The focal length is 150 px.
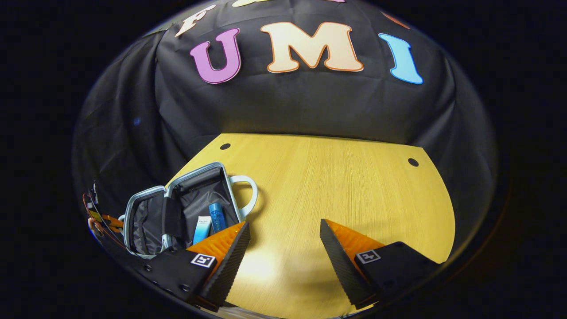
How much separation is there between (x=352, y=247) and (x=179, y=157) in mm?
1133

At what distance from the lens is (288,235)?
0.983 ft

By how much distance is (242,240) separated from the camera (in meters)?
0.12

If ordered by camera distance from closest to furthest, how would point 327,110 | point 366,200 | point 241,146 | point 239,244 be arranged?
point 239,244, point 366,200, point 327,110, point 241,146

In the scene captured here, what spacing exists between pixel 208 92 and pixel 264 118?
345 mm

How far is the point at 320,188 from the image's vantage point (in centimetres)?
40.3

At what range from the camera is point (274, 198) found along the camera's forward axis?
39.5 centimetres

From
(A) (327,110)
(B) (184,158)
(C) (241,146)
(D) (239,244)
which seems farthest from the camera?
(B) (184,158)

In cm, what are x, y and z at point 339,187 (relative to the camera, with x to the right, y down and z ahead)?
(16.7, 8.1, 39.6)

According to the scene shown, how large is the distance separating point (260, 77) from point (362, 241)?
639 millimetres

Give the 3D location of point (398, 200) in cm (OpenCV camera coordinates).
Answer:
(34.3, 12.5, 30.8)

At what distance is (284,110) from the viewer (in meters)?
0.58

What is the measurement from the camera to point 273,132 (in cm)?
67.4

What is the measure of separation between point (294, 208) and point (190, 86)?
84.4cm

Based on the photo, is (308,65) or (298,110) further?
(298,110)

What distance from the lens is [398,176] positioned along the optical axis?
0.38 m

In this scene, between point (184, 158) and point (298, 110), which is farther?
point (184, 158)

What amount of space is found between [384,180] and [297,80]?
51.9 cm

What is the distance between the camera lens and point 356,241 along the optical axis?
91 millimetres

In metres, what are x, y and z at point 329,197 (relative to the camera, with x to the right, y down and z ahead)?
(0.130, 0.107, 0.374)

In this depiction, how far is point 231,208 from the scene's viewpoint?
353 millimetres

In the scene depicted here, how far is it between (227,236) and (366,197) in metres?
0.38

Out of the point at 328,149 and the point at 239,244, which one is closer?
the point at 239,244
